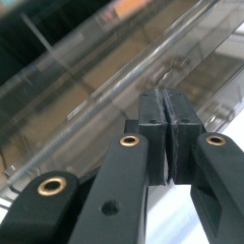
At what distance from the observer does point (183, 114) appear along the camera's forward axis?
0.293 feet

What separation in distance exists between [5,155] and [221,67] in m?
0.169

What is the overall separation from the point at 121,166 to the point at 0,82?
1535 millimetres

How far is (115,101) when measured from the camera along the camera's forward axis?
13.0 cm

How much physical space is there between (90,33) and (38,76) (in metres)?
0.068

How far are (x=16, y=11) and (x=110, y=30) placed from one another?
81.2cm

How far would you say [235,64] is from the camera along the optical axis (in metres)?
0.174

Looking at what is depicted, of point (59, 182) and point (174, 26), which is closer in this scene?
point (59, 182)

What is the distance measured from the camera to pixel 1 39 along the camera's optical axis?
132.3cm

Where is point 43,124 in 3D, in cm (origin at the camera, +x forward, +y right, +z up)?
(22.3, -7.5, -0.2)

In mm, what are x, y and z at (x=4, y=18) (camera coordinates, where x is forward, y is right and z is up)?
(868, -429, 381)

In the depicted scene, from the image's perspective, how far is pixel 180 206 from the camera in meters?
0.169

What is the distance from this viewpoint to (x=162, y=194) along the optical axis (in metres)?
0.183

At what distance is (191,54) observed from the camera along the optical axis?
5.73 inches

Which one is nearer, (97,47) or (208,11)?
(208,11)

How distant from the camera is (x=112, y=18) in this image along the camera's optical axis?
9.39 inches

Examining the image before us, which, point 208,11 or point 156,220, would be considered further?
point 156,220
